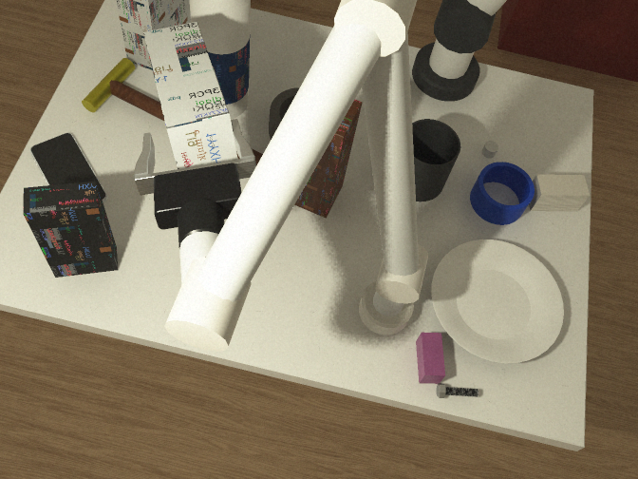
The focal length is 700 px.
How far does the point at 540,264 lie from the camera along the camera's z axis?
3.567 feet

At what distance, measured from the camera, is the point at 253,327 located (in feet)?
3.33

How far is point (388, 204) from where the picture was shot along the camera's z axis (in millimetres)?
769

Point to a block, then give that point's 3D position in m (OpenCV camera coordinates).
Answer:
[559,193], at (0.385, -0.074, 1.124)

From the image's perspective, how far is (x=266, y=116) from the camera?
120.2 cm

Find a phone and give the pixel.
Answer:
(64, 162)

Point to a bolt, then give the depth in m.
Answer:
(455,391), 0.983 m

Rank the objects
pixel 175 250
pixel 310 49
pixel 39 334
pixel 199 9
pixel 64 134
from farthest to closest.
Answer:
1. pixel 39 334
2. pixel 310 49
3. pixel 64 134
4. pixel 175 250
5. pixel 199 9

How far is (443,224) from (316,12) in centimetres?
153.6

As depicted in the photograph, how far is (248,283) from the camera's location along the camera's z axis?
61.6 centimetres

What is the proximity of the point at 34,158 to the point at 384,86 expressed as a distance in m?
0.70

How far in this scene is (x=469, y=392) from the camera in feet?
3.23

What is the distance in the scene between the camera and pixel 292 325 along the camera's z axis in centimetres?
102.1

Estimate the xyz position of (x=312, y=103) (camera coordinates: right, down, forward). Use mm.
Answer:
(-5, -110, 569)

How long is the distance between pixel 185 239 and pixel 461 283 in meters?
0.55

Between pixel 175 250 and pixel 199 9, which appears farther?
pixel 175 250

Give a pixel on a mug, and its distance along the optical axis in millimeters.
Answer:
(433,150), 1163 millimeters

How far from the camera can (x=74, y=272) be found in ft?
3.33

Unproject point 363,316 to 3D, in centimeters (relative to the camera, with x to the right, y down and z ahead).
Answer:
(6.4, 11.2, 102.0)

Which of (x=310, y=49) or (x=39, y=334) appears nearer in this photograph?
(x=310, y=49)

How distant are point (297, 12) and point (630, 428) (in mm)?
1667
